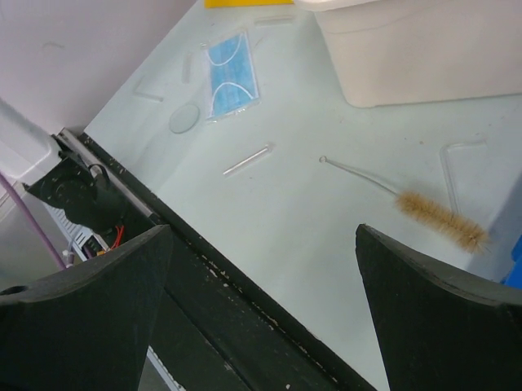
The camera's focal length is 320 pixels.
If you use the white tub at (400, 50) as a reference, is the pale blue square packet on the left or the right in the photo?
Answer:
Left
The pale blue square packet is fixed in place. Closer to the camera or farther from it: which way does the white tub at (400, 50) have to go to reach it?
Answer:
Farther
